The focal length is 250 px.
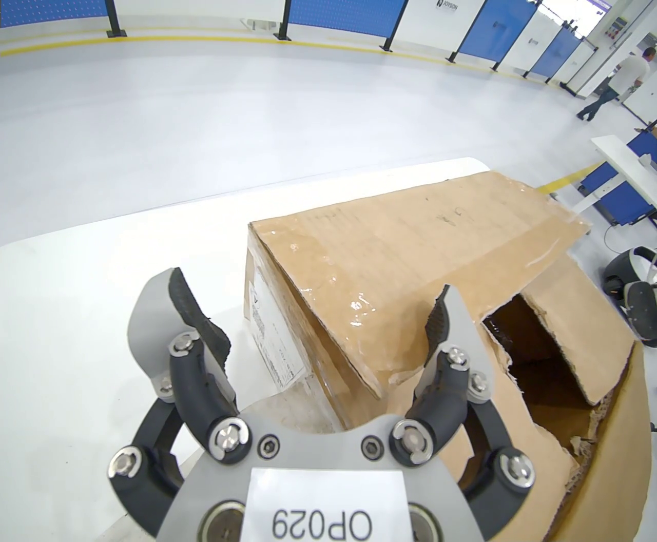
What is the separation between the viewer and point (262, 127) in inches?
58.85

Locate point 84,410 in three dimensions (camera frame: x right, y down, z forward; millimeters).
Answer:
(-212, 120, 205)

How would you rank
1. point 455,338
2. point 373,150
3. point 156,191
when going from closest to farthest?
1. point 455,338
2. point 156,191
3. point 373,150

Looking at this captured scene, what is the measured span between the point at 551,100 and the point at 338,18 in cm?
464.4

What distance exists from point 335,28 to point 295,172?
92.80 inches

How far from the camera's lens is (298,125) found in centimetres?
161.3

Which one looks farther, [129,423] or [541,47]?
[541,47]

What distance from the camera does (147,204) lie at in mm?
1011

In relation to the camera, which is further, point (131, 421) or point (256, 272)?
point (131, 421)

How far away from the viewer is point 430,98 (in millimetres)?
2493

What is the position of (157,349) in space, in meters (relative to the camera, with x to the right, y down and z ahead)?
(-0.052, 0.023, 0.077)

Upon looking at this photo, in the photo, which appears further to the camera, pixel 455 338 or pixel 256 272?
pixel 256 272

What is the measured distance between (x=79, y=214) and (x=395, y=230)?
1.260m

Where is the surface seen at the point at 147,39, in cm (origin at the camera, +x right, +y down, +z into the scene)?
(-129.6, -179.4, 167.1)

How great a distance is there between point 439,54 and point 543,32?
2501 millimetres

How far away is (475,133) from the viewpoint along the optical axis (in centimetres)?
239.0

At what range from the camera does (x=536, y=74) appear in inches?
188.23

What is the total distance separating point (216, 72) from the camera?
1.669 meters

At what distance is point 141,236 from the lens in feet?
0.962

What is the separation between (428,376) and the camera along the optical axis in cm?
8.5

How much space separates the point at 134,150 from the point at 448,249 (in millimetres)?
1499

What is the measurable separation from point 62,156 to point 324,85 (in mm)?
1884

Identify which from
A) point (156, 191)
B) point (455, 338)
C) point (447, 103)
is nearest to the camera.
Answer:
point (455, 338)
